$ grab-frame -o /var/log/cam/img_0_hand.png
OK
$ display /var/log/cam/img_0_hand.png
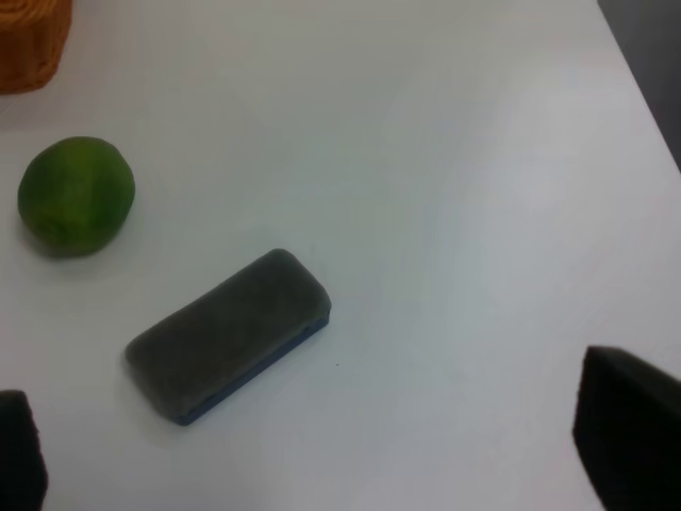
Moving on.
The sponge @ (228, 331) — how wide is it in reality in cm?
5
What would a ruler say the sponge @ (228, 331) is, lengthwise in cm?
10
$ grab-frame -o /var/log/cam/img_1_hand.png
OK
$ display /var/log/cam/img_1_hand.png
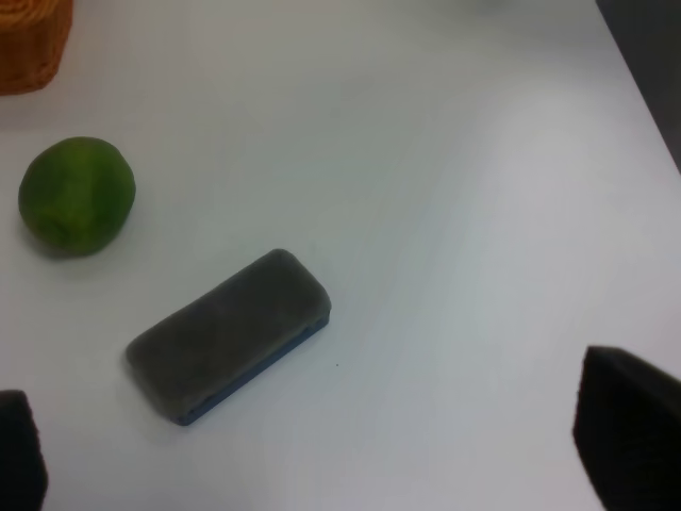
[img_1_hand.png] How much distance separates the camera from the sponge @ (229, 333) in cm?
31
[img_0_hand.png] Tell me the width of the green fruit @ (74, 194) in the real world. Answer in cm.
6
